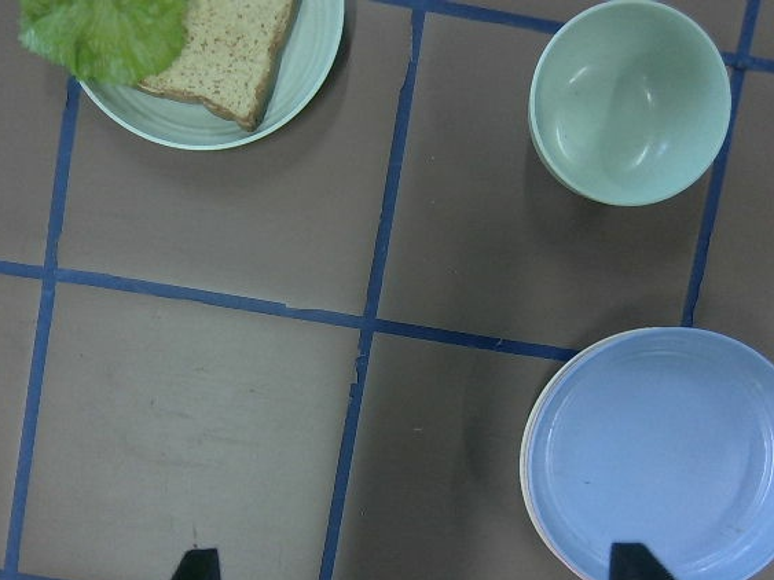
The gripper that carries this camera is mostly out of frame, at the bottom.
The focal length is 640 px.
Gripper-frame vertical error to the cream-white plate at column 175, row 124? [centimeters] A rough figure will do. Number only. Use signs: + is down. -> -17
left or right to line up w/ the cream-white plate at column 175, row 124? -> left
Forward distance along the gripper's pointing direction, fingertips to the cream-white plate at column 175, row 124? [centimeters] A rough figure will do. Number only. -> 32
